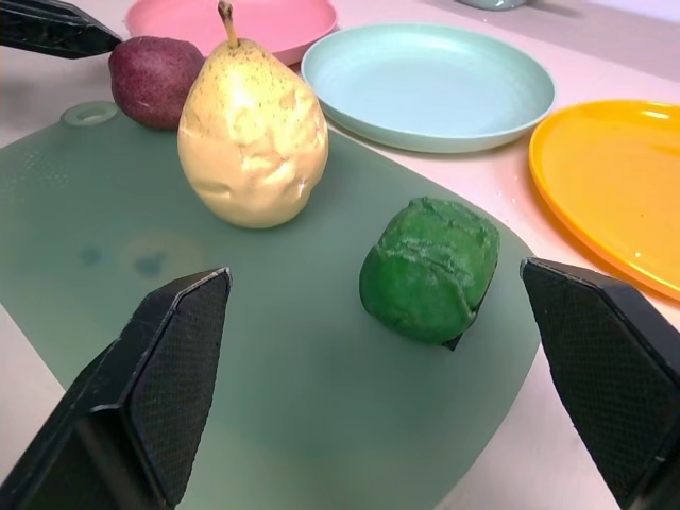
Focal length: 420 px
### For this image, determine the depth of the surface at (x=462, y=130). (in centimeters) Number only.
29.7

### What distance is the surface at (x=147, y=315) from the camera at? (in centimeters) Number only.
6.9

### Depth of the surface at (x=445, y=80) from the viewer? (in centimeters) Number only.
35.3

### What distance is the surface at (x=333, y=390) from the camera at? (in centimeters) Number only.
16.4

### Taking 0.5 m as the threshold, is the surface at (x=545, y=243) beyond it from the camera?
no

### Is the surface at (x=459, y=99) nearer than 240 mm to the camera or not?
no

